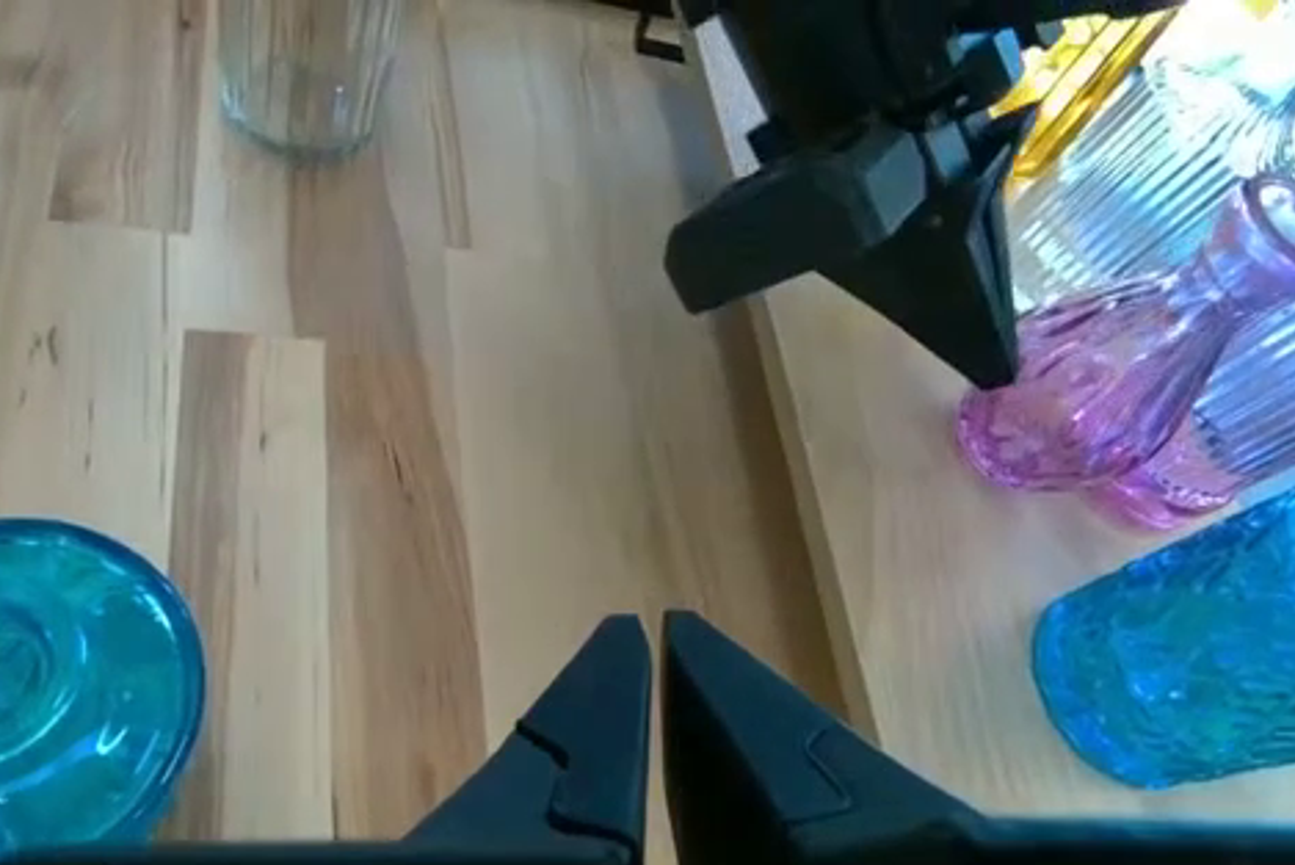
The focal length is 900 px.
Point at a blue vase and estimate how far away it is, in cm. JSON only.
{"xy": [1232, 659], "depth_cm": 22.9}
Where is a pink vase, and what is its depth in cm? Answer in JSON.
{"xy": [1122, 346], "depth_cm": 27.1}
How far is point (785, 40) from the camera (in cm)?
23.0
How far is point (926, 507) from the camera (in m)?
0.30
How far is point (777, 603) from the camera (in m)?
0.32
